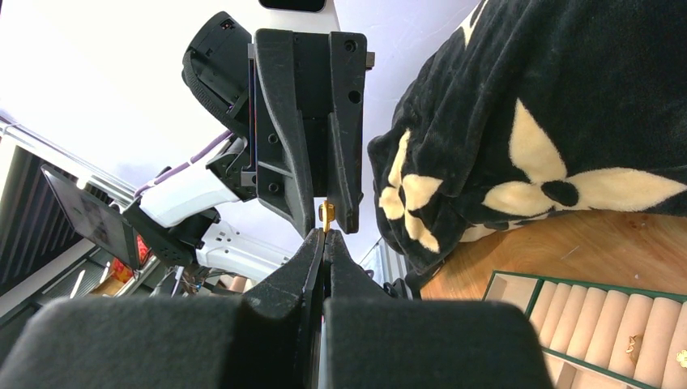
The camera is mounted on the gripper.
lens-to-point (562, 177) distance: 29.1 centimetres.
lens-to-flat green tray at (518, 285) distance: 38.0 centimetres.
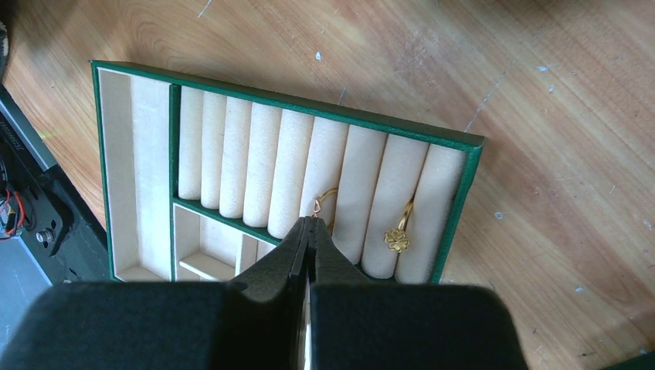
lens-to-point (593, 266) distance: 12.3 centimetres.
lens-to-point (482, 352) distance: 2.9 centimetres.
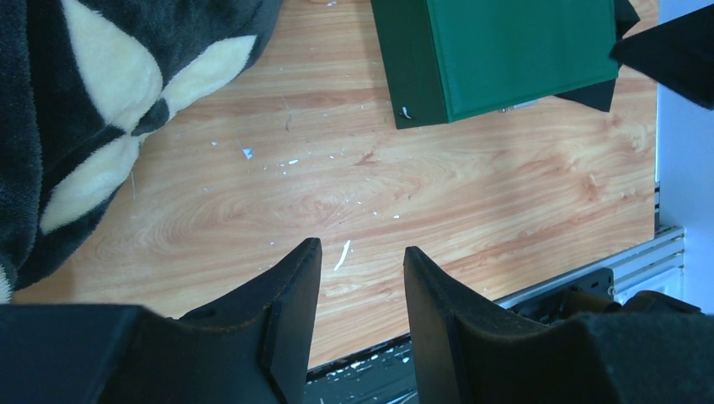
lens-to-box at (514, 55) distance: 31.9 centimetres.
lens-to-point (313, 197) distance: 35.3 centimetres.
